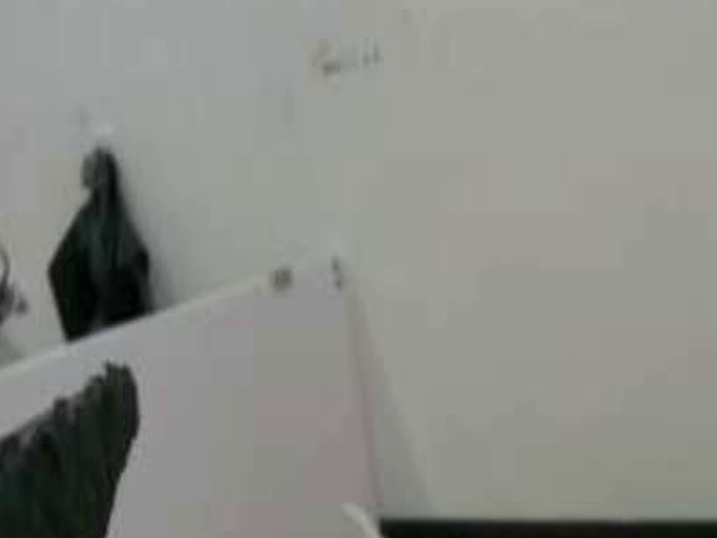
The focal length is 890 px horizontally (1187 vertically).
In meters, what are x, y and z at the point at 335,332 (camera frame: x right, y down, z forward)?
(-0.034, 0.081, 1.470)

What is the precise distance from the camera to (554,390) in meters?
1.358

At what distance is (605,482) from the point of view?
132.4 cm

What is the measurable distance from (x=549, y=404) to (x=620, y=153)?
30.9 cm

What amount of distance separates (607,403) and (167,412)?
2.122ft

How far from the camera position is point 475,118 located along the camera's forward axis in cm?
139.6

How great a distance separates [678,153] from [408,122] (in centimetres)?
43.1

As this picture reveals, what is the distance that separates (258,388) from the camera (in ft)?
4.256

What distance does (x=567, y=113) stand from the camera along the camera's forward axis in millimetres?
1320

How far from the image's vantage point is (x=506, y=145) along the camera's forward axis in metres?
1.374

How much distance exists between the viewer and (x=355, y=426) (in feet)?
4.912

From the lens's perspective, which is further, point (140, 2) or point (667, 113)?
point (140, 2)

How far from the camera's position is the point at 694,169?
1232mm

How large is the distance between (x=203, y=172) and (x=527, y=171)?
625mm

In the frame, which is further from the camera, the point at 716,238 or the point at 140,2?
the point at 140,2

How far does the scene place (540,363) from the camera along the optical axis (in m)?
1.367

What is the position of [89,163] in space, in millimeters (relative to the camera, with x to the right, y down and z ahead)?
(-504, -143, 1743)

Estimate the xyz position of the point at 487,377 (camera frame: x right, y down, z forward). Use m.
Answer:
(0.212, 0.133, 1.415)

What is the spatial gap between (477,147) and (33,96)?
964mm

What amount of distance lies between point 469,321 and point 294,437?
316 millimetres
